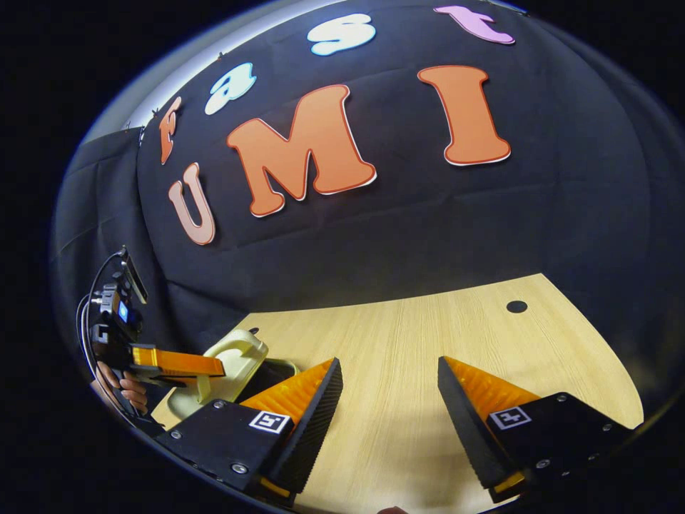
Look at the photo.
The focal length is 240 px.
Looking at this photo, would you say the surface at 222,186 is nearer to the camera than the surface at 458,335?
No
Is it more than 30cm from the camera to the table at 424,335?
Yes
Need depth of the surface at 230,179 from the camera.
59.4cm
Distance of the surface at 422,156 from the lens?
43.9cm
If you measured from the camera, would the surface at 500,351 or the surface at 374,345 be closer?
The surface at 500,351
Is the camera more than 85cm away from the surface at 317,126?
No
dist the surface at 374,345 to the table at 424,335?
11.6cm
